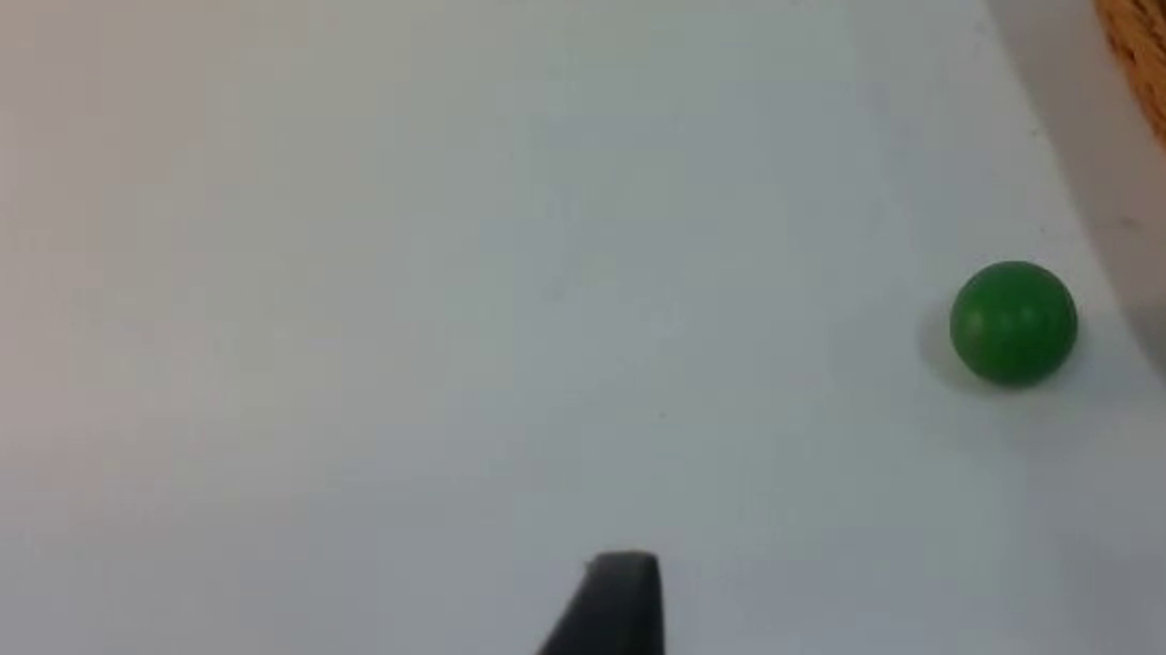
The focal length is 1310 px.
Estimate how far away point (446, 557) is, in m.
0.438
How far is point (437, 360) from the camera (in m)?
0.492
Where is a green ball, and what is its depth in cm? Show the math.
Position in the image: (1015, 322)
Edges: (969, 368), (1058, 278)
Size in pixels = sqrt((1058 - 969)**2 + (368 - 278)**2) = 127 px
Actual size ~ 4.4 cm
Depth = focal length * actual size / size in pixels = 1310 * 4.4 / 127 = 45.4 cm
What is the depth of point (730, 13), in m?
0.619
